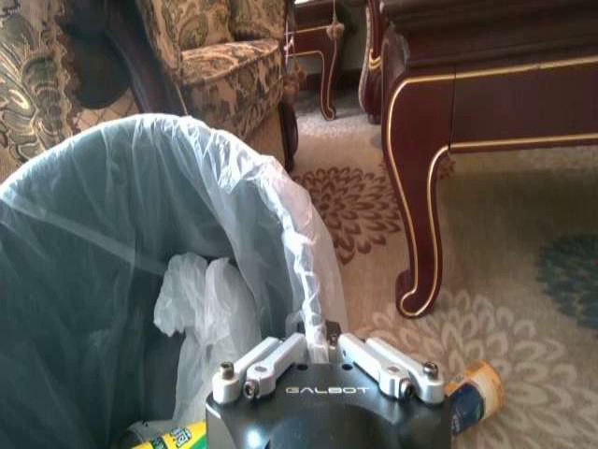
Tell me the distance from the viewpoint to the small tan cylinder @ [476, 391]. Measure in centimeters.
Approx. 49 cm

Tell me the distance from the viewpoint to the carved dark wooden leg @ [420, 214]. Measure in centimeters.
Approx. 60 cm

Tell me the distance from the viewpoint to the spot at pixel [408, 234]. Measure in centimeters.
Approx. 62 cm

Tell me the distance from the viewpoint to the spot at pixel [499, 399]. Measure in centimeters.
Approx. 49 cm

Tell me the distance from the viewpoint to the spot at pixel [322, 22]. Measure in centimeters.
Approx. 161 cm

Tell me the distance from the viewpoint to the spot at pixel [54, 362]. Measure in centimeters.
Approx. 23 cm

